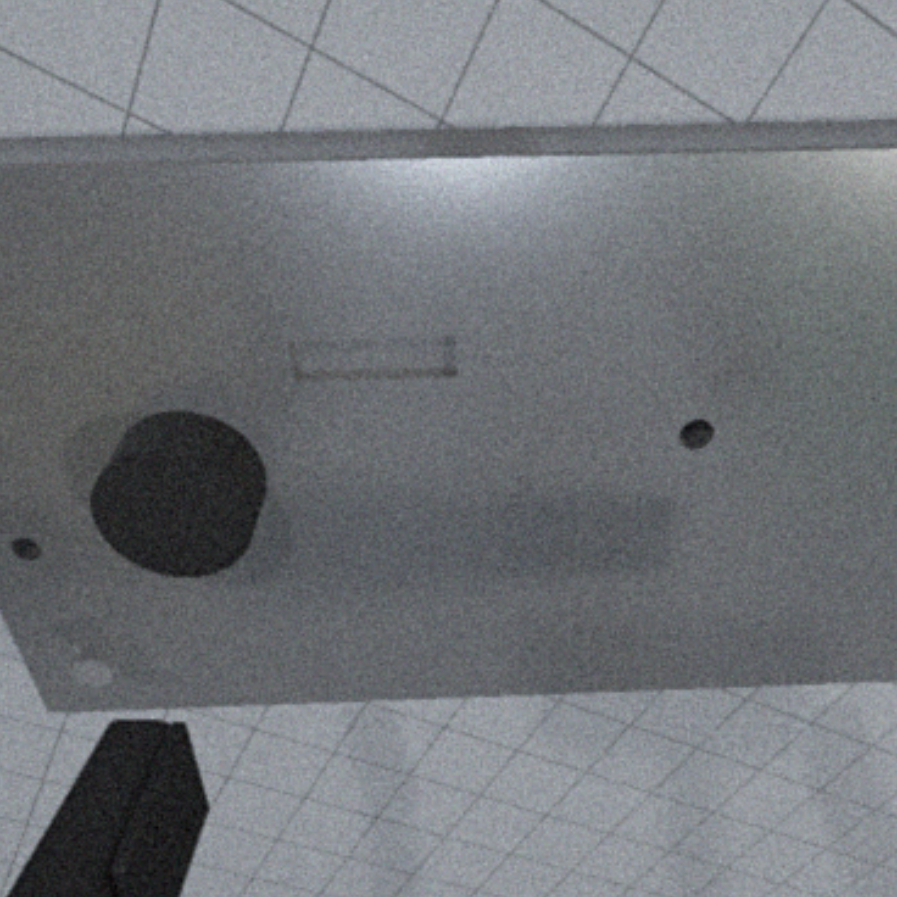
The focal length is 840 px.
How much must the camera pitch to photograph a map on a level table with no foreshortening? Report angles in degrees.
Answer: 32
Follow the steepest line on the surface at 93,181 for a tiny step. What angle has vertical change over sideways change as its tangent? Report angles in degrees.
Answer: 0
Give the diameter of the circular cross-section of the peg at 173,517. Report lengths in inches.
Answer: 1
